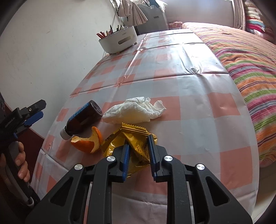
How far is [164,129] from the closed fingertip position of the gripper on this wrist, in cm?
4.8

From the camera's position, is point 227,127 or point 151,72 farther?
point 151,72

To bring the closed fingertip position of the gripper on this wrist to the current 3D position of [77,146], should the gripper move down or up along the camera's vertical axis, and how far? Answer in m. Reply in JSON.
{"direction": "down", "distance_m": 0.020}

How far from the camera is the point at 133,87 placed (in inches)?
9.97

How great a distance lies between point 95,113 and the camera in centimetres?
20.1

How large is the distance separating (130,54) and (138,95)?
0.962 feet

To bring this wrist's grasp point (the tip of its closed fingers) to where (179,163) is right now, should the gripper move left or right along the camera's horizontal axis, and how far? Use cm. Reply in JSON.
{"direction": "right", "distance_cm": 3.0}

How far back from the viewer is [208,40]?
341 millimetres

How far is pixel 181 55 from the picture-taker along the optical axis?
28.7 cm

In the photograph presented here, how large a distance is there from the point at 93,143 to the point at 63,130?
101 mm

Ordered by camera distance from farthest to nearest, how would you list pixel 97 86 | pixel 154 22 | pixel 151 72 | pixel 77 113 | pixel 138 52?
1. pixel 154 22
2. pixel 138 52
3. pixel 97 86
4. pixel 151 72
5. pixel 77 113

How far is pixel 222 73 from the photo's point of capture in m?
0.185

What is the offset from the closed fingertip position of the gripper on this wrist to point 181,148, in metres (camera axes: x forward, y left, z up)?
(0.002, -0.057, -0.011)

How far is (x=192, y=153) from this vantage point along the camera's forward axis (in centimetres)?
12.0

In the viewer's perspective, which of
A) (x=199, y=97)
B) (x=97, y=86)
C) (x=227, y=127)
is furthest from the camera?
(x=97, y=86)

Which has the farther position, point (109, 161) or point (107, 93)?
point (107, 93)

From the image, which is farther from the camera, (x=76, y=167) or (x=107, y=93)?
(x=107, y=93)

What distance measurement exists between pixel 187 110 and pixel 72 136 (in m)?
0.254

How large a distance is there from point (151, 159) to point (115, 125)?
12.7cm

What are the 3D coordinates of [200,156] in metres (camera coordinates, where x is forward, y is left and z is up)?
(0.112, -0.081, -0.057)

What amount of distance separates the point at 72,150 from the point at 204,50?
0.494 m

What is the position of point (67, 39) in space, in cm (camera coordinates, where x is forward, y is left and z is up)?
(48.2, 49.4, 51.1)

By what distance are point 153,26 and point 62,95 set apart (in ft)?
5.987

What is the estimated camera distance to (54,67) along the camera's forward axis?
445 mm

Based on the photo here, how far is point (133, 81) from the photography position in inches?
10.75

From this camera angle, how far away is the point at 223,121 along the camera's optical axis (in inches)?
4.95

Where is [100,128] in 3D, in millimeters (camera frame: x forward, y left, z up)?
(202, 75, -31)
